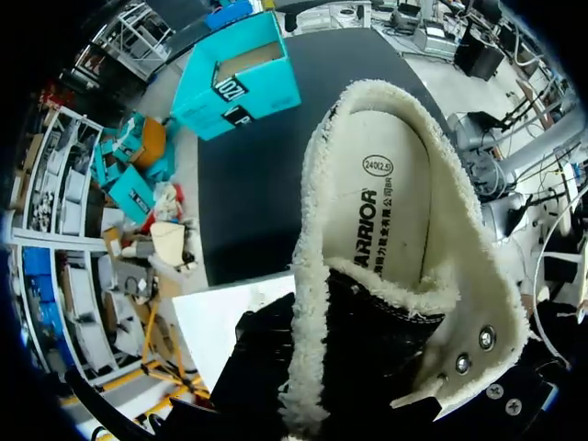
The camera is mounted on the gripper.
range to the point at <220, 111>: 14.7 inches.
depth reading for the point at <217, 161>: 18.0 inches.
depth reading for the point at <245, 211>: 16.7 inches.
